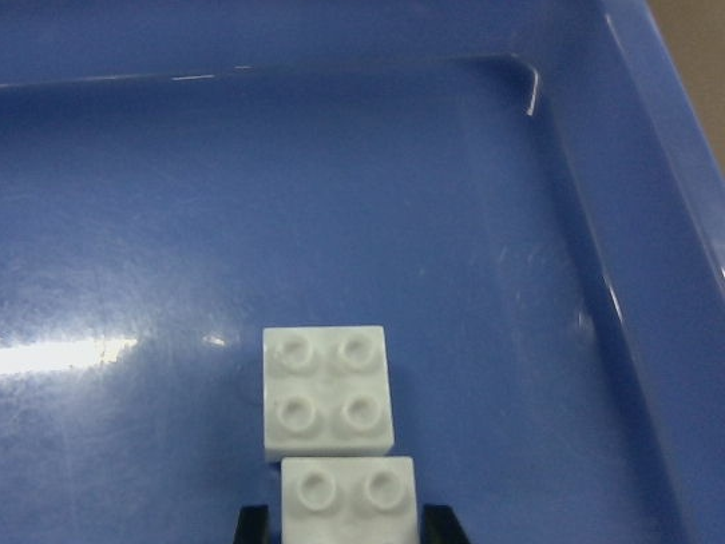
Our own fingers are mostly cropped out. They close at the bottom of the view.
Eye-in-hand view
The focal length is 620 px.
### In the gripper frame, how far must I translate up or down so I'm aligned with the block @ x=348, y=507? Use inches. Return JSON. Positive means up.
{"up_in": 0.6}

